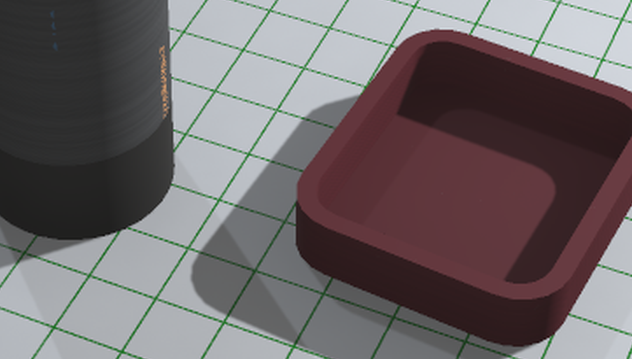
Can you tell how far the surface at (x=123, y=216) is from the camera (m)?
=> 0.737 meters
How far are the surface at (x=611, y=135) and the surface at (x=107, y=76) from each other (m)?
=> 0.210 meters
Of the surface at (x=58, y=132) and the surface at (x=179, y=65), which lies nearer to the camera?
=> the surface at (x=58, y=132)
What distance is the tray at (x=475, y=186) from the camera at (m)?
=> 0.758 meters
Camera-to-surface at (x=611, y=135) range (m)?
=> 0.774 meters
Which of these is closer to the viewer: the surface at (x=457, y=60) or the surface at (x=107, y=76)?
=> the surface at (x=107, y=76)
